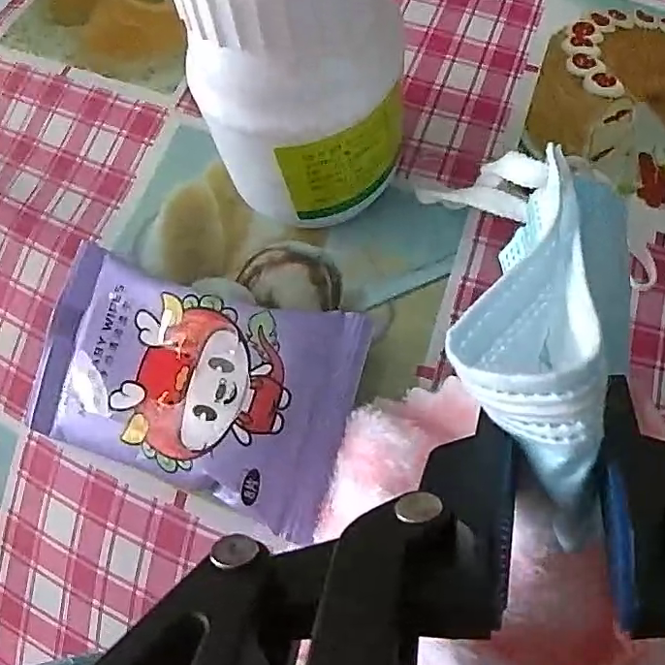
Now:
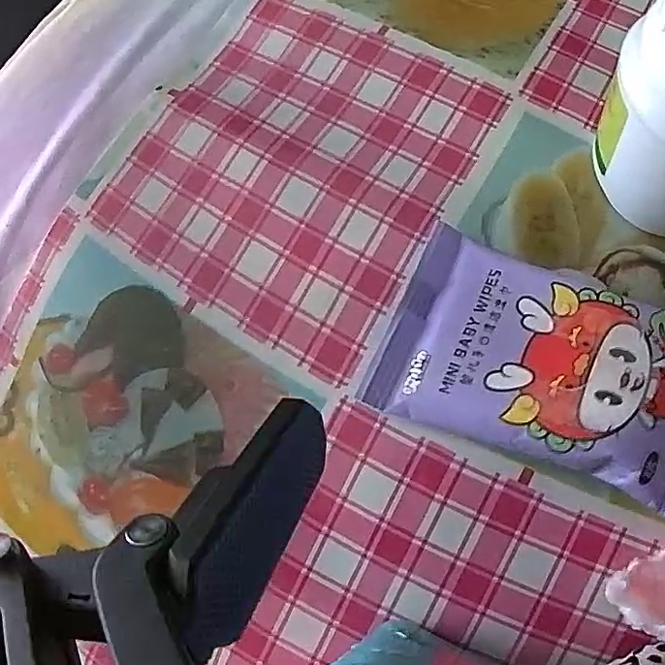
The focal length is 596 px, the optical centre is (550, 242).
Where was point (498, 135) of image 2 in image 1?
[154, 152]
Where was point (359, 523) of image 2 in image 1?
[55, 556]
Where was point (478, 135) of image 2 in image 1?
[136, 156]
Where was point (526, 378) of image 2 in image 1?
[140, 396]
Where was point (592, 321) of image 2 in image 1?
[194, 330]
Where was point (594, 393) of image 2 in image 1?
[192, 408]
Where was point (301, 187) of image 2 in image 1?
out of view
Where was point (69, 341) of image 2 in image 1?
out of view
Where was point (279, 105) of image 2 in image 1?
out of view
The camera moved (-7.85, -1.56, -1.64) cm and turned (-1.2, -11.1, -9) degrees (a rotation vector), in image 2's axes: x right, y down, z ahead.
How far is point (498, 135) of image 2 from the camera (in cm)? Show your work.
Same point in image 1: (154, 152)
Lens distortion: too large to triangulate
Depth ~ 21.3 cm
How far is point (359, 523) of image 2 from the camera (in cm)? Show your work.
Same point in image 1: (55, 556)
Lens distortion: too large to triangulate
Depth ~ 15.6 cm
